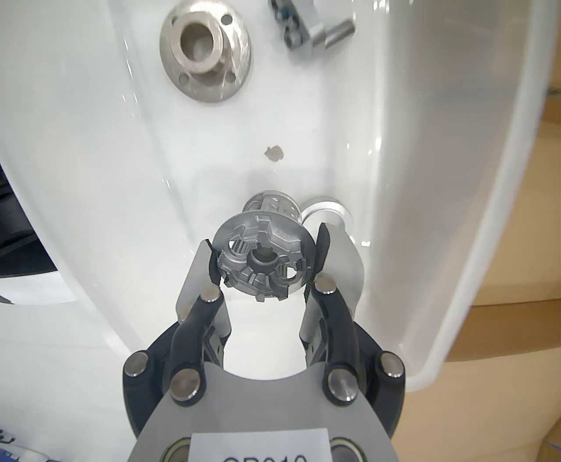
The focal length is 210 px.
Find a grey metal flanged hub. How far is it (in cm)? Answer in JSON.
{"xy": [265, 249], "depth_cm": 11.0}
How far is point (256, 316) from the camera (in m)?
0.245
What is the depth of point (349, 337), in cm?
7.0
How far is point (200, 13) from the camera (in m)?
0.105
